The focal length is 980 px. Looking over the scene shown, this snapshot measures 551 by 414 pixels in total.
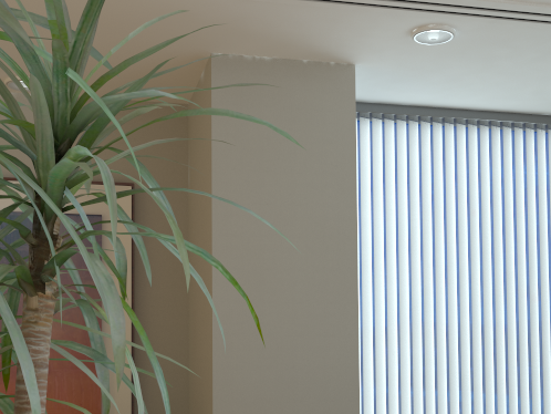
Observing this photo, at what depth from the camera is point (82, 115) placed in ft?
3.97

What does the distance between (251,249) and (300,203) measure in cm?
37

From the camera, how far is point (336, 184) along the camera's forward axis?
532cm

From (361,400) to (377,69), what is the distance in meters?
1.99

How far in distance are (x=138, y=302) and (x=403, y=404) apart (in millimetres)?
1743

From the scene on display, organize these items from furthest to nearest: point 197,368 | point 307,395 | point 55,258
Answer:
1. point 197,368
2. point 307,395
3. point 55,258

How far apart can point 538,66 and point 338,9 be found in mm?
1410

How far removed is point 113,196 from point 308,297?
4.22 meters

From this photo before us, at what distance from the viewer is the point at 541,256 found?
20.8ft

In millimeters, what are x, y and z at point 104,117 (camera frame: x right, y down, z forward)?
(-205, -105, 1205)

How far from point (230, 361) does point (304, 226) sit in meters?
0.83

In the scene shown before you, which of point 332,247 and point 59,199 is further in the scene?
point 332,247

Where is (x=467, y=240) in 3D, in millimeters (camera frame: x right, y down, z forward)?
(1238, 216, 6273)

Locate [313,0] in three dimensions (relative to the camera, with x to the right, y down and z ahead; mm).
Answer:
(177, -930, 4603)

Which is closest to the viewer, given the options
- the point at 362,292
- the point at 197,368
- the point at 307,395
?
the point at 307,395

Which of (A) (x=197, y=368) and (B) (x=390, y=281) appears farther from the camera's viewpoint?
(B) (x=390, y=281)

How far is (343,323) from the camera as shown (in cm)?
518

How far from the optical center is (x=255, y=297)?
5110 mm

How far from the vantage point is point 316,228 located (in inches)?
207

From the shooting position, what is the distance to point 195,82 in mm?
5791

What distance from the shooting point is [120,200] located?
19.5 feet

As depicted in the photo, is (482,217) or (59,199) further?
(482,217)

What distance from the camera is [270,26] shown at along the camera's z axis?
16.2 ft
